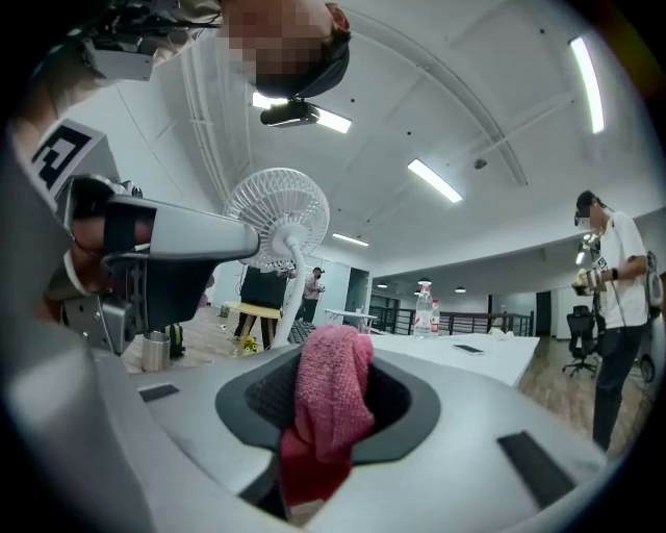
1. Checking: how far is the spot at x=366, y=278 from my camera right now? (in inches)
about 217.0 inches
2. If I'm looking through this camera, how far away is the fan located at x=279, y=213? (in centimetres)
about 16.4 centimetres
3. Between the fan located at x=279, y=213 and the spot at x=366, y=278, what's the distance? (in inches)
about 218.1 inches
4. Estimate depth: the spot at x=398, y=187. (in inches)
about 126.5 inches
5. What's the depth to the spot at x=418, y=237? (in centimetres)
about 407.0 centimetres
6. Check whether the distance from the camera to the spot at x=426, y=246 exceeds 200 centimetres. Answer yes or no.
yes
